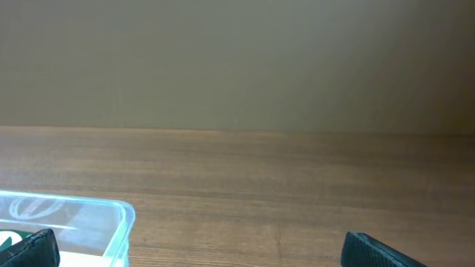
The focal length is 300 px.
* **the container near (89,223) L/R of the gripper:** Left.
* **the container forward separation from the fingertips along the approach axis:** 137 mm.
